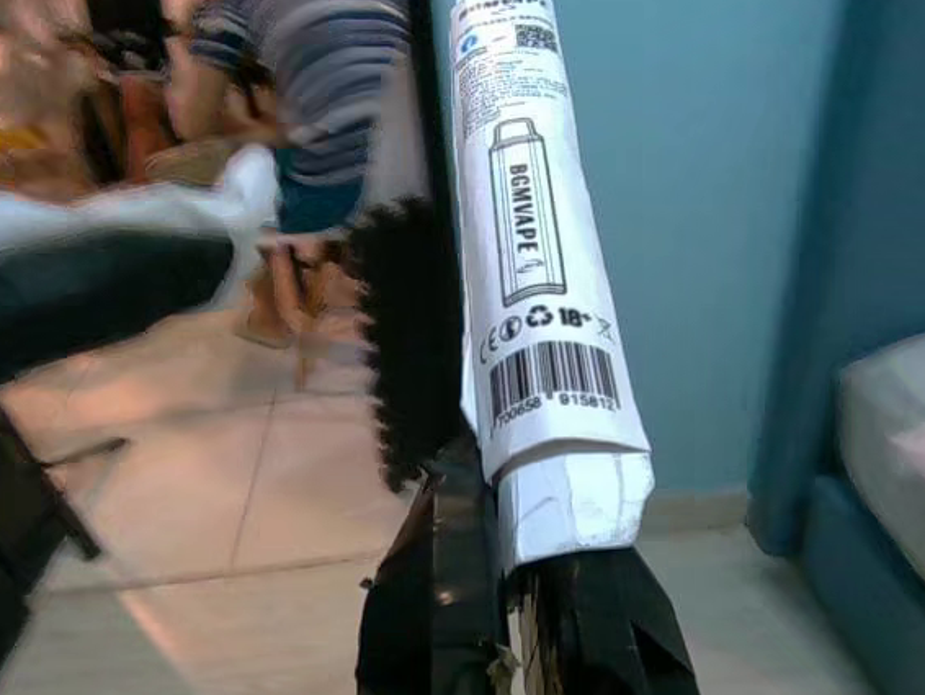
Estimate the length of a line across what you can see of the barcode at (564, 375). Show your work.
Physical size ≈ 1.6 cm
Endpoints: (490, 382), (614, 372)
Size in the image = √((614 − 490)² + (382 − 372)²) = 124 px
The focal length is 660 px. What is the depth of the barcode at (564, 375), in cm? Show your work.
Distance from the camera = focal length × physical size ÷ size in the image = 660 × 1.6 ÷ 124 = 8.5 cm
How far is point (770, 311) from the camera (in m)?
0.856
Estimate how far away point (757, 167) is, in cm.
78.4
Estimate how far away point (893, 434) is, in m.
0.725
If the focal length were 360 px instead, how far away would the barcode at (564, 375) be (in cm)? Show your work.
Distance from the camera = focal length × physical size ÷ size in the image = 360 × 1.6 ÷ 124 = 4.6 cm
